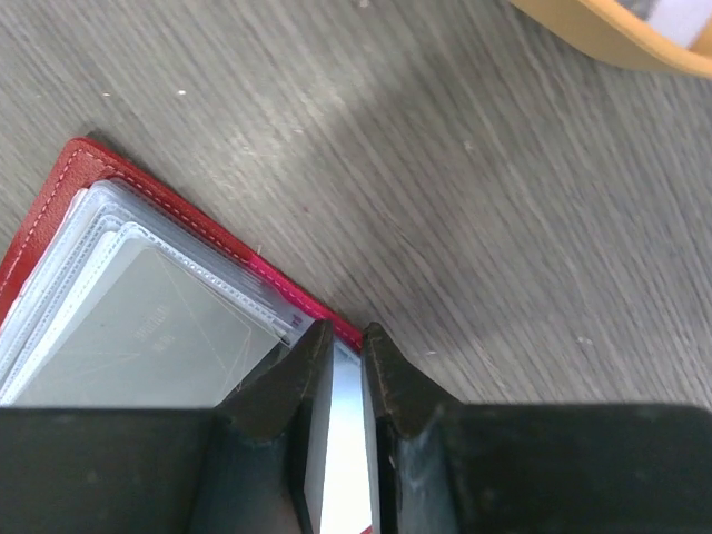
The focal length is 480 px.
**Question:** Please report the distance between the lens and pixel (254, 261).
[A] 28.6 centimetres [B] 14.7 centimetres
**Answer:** B

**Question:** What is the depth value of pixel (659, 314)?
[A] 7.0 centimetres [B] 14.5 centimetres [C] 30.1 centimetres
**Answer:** B

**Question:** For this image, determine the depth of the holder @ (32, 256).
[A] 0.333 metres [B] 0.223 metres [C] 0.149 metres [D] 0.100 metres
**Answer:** C

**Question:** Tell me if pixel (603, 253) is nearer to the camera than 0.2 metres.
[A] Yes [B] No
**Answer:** A

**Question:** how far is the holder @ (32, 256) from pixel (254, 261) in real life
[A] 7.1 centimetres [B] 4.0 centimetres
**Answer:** A

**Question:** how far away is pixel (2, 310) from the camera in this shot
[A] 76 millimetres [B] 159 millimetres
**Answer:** B

